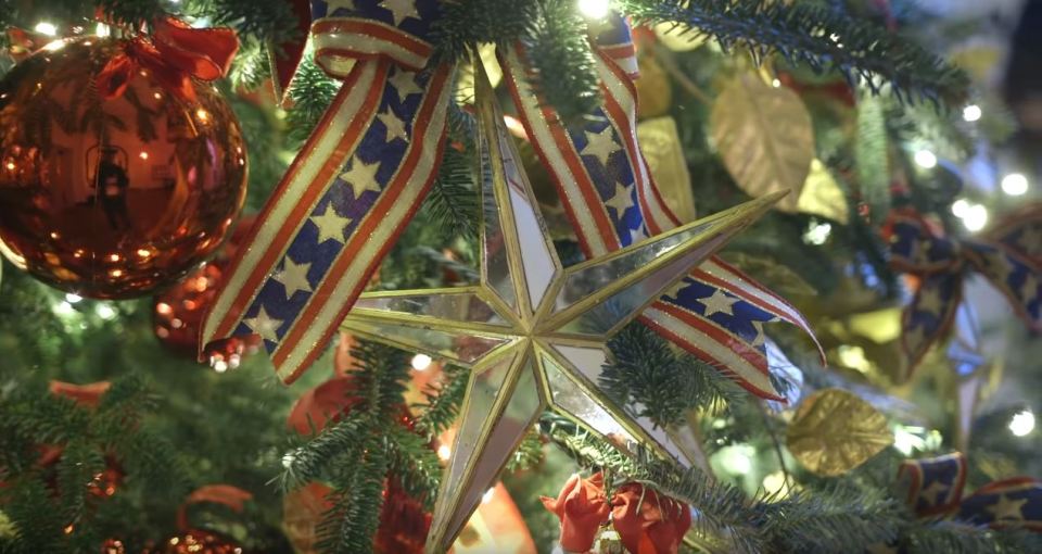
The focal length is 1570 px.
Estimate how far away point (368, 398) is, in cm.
88.5
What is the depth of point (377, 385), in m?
0.89
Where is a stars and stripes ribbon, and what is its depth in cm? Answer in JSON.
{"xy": [639, 212], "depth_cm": 85.5}
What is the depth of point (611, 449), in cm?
85.3
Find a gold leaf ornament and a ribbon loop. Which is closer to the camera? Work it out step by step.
Gold leaf ornament: at (763, 137), depth: about 107.5 cm
Ribbon loop: at (172, 58), depth: about 79.5 cm
Compare the depths: 79.5 < 107.5
Answer: ribbon loop
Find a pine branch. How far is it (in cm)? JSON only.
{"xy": [662, 378], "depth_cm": 82.7}
